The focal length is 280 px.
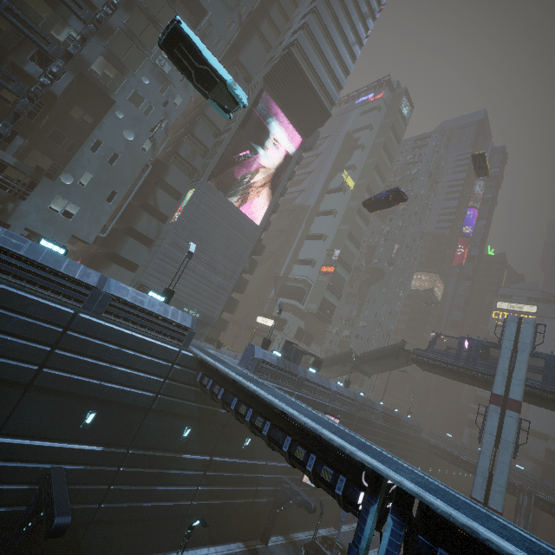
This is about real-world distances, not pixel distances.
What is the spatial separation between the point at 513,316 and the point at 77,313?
3650 centimetres

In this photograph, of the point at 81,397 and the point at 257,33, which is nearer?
the point at 81,397

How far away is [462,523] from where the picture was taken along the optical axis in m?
6.86

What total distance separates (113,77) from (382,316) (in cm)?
6084

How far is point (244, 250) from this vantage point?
33.1 m

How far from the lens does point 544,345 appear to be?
247 feet

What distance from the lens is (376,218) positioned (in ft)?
238

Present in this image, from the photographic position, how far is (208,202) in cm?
2959

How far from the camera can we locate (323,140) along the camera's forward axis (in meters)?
75.2

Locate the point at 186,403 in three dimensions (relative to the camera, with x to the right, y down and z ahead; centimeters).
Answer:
(-581, 809, 1780)

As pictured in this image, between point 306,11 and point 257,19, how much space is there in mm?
6158

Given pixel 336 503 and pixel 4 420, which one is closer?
pixel 4 420

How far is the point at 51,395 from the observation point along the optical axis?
525 inches

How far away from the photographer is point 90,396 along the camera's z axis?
1427cm

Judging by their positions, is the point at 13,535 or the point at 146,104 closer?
the point at 13,535

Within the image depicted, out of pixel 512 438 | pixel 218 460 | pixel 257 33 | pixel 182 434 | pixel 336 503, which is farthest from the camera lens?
pixel 257 33

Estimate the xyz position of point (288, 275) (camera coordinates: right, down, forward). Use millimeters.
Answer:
(2220, -444, 56844)

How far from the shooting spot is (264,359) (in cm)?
2264

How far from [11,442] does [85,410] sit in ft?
9.15

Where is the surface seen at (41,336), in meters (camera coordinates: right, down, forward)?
(-10.84, 2.73, 12.73)

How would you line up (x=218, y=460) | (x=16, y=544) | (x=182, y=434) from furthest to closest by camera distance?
1. (x=218, y=460)
2. (x=182, y=434)
3. (x=16, y=544)

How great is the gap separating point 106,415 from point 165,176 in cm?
2328

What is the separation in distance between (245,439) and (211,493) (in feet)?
13.2
